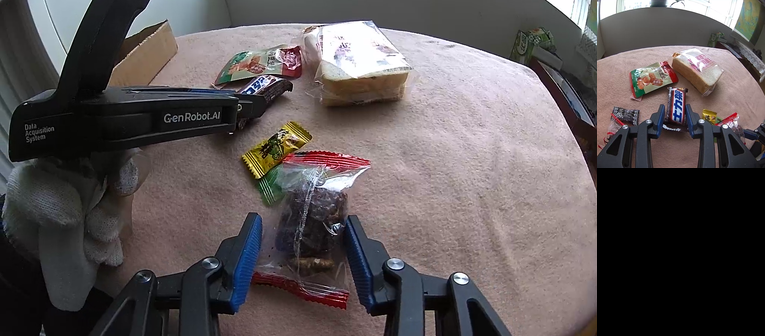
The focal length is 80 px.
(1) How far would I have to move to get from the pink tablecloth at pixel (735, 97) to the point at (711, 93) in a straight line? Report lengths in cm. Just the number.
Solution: 7.6
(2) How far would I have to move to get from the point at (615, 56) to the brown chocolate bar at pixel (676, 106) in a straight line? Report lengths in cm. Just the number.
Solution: 25.6
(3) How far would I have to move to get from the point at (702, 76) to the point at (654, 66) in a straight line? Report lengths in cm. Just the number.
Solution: 10.7
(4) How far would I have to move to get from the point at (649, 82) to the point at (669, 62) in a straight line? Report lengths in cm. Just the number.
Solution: 8.4
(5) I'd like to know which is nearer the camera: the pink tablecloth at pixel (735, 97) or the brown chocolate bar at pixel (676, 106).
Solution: brown chocolate bar
